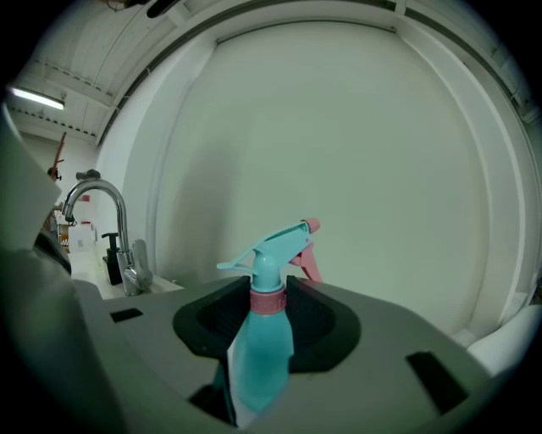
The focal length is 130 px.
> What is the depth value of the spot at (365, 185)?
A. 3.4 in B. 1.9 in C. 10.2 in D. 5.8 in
C. 10.2 in
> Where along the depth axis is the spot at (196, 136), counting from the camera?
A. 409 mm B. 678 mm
A. 409 mm
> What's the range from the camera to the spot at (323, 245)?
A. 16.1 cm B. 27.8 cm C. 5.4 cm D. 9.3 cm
B. 27.8 cm
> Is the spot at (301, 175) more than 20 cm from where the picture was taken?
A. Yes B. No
A. Yes
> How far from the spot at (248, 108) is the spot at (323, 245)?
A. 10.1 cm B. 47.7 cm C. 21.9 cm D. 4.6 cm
B. 47.7 cm
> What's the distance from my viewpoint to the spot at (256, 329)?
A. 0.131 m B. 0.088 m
B. 0.088 m
